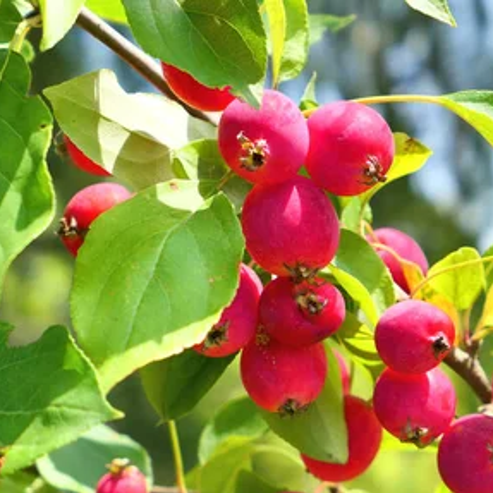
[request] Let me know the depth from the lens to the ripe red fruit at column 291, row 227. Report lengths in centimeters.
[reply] 39.1 centimeters
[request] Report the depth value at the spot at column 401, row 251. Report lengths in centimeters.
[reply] 47.5 centimeters
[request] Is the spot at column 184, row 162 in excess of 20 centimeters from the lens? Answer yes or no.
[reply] Yes
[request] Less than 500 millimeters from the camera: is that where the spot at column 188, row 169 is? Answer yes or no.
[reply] Yes
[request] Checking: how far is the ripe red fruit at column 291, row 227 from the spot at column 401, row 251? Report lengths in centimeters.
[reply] 8.8 centimeters
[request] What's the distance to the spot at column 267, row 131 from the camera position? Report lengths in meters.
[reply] 0.390 meters
